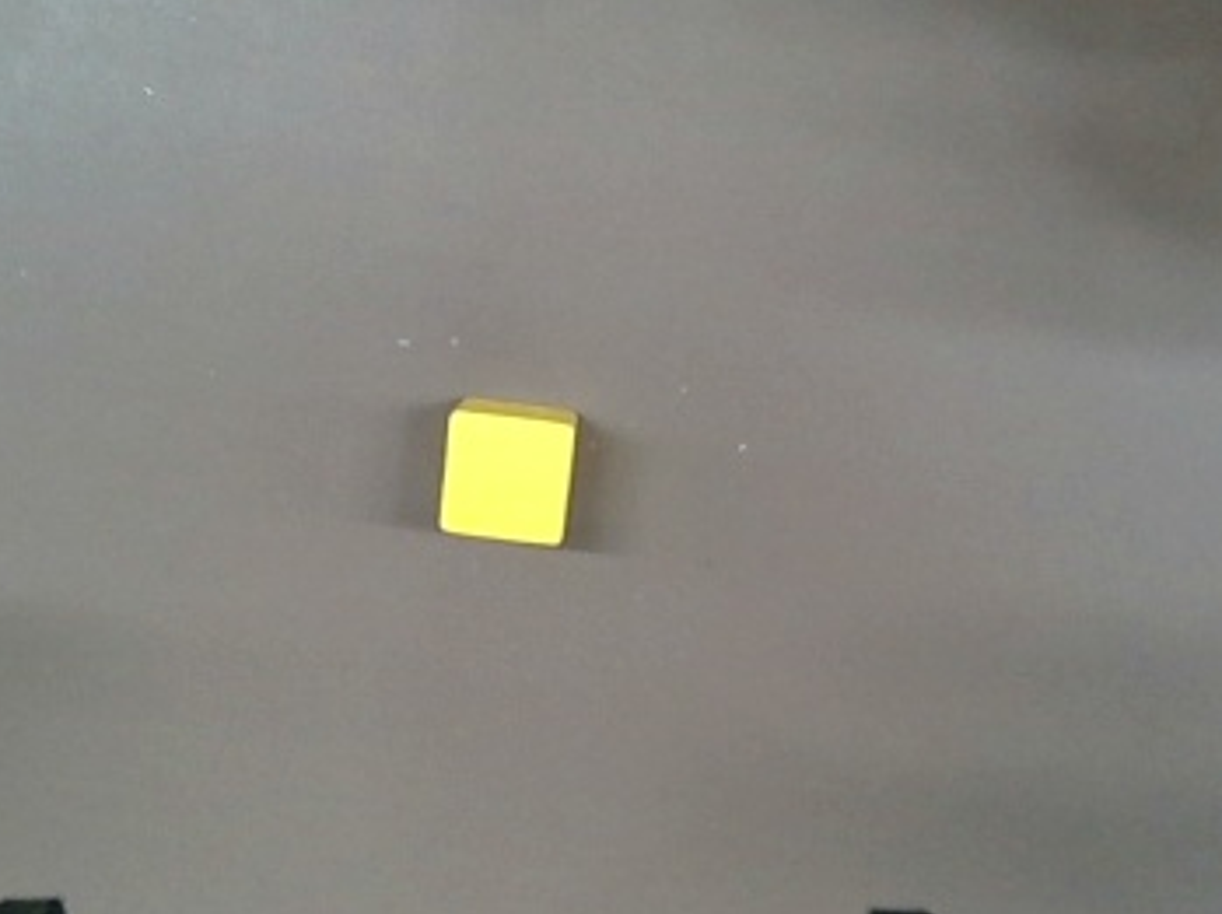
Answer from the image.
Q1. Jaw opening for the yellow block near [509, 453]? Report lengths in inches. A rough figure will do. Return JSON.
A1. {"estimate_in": 2}

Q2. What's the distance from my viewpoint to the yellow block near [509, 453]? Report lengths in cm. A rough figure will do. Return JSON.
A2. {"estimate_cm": 54}

